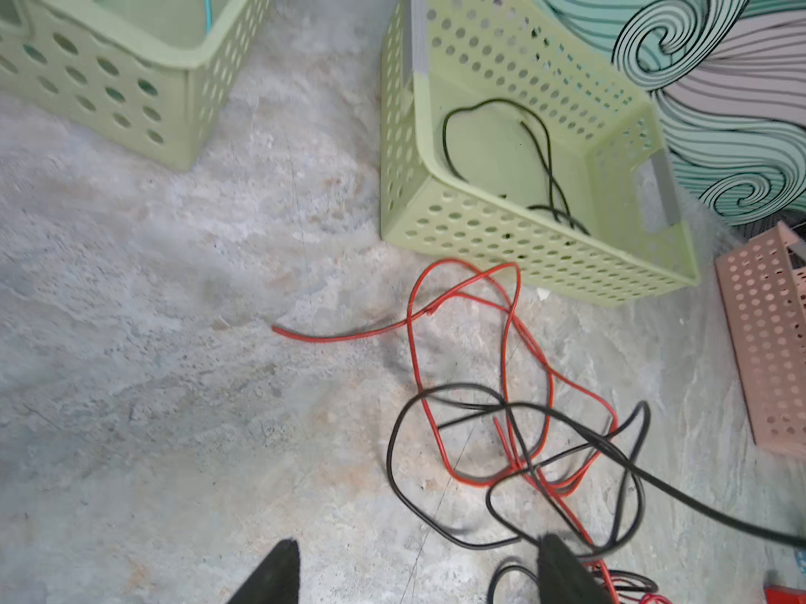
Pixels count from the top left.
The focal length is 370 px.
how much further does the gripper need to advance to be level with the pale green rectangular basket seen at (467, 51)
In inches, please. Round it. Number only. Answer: 14
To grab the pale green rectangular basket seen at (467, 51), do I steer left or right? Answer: right
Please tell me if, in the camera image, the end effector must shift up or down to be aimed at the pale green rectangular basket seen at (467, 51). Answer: up
